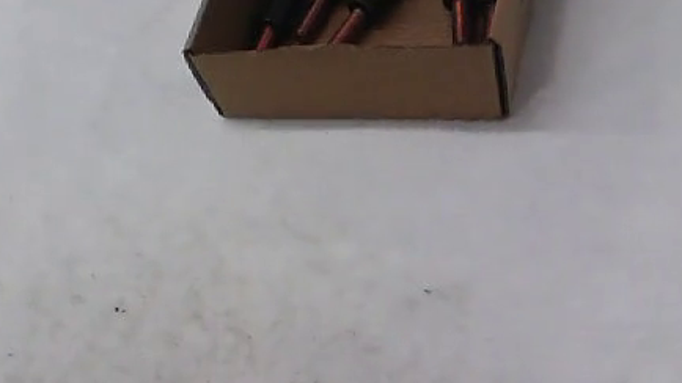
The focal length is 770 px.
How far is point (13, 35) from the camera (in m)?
0.51
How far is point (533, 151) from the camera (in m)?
0.34
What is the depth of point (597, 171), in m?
0.32
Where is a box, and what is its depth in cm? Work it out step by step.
Location: (349, 83)
Edges: (198, 13), (528, 13)
Size in the image = 528 - 198 = 330 px
True size ≈ 15.8 cm
Distance from the camera = focal length · true size / size in the image = 770 · 15.8 / 330 = 36.9 cm
